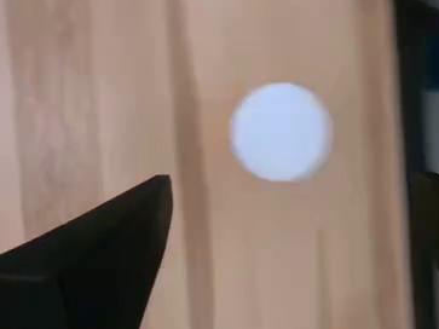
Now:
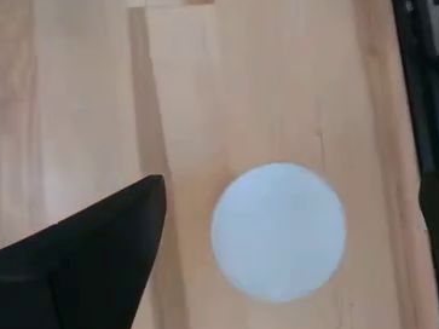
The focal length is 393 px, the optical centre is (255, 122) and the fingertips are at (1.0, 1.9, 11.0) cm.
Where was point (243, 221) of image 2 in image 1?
[255, 122]
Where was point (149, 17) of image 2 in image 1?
out of view
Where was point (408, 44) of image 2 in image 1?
out of view
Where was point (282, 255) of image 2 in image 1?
[282, 147]
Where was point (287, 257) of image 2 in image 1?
[286, 148]
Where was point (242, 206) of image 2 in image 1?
[255, 113]
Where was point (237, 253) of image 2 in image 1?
[250, 144]
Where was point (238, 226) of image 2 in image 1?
[252, 126]
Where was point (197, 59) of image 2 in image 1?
[221, 3]
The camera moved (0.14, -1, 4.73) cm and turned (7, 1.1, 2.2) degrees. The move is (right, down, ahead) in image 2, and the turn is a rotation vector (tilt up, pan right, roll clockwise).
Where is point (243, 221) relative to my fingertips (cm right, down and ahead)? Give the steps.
In image 1: (255, 122)
Lens distortion: small
With the camera's turn undone = (255, 122) rotated by (-7, -1.1, -2.2) degrees = (248, 170)
Parallax in y = 170 - 221 = -51 px
Pixels from centre = 170 - 122 = 48 px
Depth = (focal length · move down - pixels from centre · move ahead) / parallax = (393 · (-1) - 48 · 4.73) / (-51) = (-393 - 227.04) / (-51) = -620.04 / (-51) = 12.2 cm
Right of the camera = (x - centre x) · depth / focal length = (243 - 255) · 12.2 / 393 = -0.4 cm
Down from the camera = (y - centre y) · depth / focal length = (221 - 122) · 12.2 / 393 = 3.1 cm
Offset = (right, down, depth) - fingertips = (-0.4, 3.1, 12.2) - (1.0, 1.9, 11.0) = (-1.4, 1.2, 1.2) cm
Would the fingertips close on that exact spot? maybe
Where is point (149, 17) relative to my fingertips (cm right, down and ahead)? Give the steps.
In image 1: out of view, so can't triangulate
Depth ≈ 19.9 cm
Right of the camera = (x - centre x) · depth / focal length = (149 - 255) · 19.9 / 393 = -5.4 cm
Down from the camera = (y - centre y) · depth / focal length = (17 - 122) · 19.9 / 393 = -5.3 cm
Offset = (right, down, depth) - fingertips = (-5.4, -5.3, 19.9) - (1.0, 1.9, 11.0) = (-6.4, -7.2, 8.9) cm
Would the fingertips close on that exact spot? no
